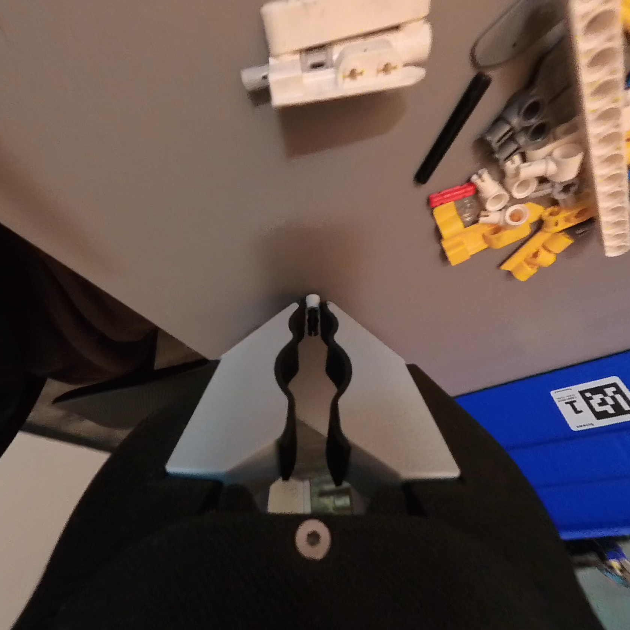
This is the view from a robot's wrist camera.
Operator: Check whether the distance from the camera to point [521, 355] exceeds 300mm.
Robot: no
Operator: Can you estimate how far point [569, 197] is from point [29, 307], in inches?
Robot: approx 12.9in
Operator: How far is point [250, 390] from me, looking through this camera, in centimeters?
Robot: Depth: 8.3cm.
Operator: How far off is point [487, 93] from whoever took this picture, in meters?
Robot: That's 0.093m.
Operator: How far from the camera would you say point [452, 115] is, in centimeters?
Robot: Roughly 9.5cm from the viewpoint.
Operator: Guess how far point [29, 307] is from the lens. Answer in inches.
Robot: The depth is 8.9in.
